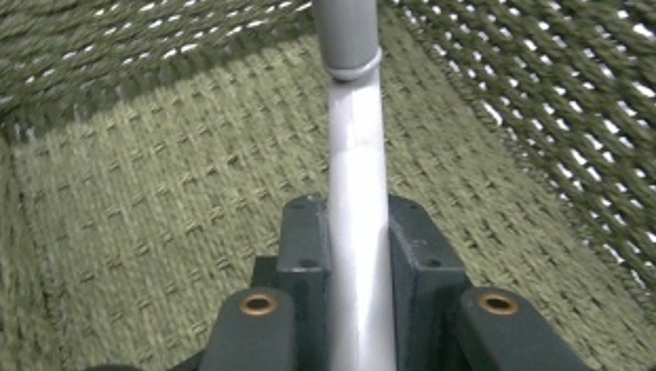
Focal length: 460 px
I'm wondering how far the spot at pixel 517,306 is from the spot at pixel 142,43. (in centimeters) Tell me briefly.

Going straight from the spot at pixel 142,43 to the spot at pixel 517,306 covers 24.3cm.

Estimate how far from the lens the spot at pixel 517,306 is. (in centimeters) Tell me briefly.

The distance from the camera to the spot at pixel 517,306 is 7.1cm.

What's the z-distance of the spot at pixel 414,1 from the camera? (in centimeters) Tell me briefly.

The range from the camera to the spot at pixel 414,1 is 27.8cm.

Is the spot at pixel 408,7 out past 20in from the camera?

no

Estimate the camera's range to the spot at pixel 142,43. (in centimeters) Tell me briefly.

The spot at pixel 142,43 lies at roughly 25.0cm from the camera.

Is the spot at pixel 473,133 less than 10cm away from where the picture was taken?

no

